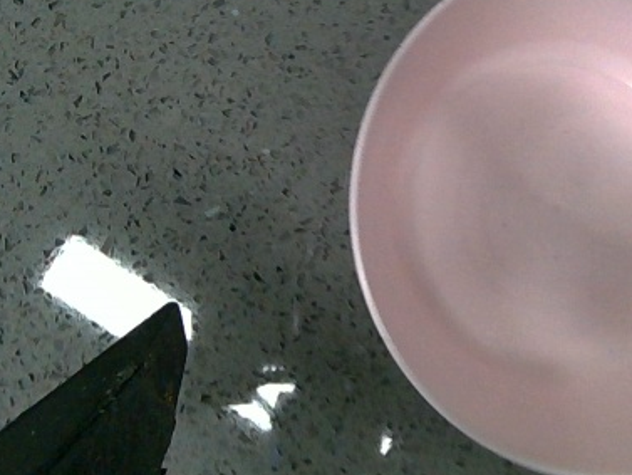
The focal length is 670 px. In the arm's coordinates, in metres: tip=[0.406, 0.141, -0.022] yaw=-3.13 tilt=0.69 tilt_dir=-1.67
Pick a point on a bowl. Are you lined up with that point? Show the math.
Bowl: pixel (611, 153)
Spot straight below the gripper: (410, 308)
Gap right in the image ≈ 0.061 m
Gap up in the image ≈ 0.042 m
Image right, in the arm's axes = (cos(yaw), sin(yaw)) = (cos(-3.13), sin(-3.13)) = (-1.000, -0.012)
Image up, in the arm's axes = (-sin(yaw), cos(yaw)) = (0.012, -1.000)
Move = gap right * image right + gap up * image up = 0.061 * (-1.000, -0.012) + 0.042 * (0.012, -1.000) = (-0.060, -0.043) m
New position = tip + move = (0.406, 0.141) + (-0.060, -0.043) = (0.346, 0.098) m
Length of the move = sqrt((-0.060)^2 + (-0.043)^2) = 0.074 m
Lined up (within 0.02 m)? 0.074 >= 0.02, so no
